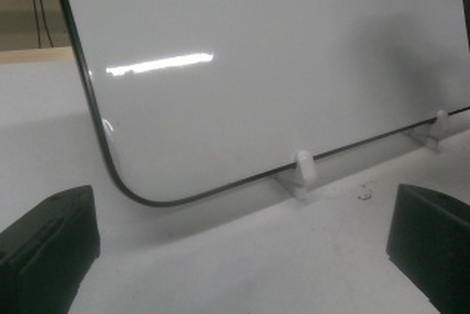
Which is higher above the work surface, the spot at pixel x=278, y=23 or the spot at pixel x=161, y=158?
The spot at pixel x=278, y=23 is higher.
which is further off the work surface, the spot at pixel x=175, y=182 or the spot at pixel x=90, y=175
It's the spot at pixel x=175, y=182.
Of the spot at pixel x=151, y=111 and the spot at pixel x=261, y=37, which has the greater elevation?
The spot at pixel x=261, y=37 is higher.
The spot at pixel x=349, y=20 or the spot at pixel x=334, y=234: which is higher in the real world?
It's the spot at pixel x=349, y=20.
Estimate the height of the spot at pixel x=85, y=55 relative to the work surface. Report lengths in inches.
It's 3.6 in up.
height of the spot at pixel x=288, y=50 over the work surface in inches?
Its height is 3.3 in.
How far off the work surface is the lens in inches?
It's 6.4 in up.
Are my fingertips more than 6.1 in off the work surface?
no
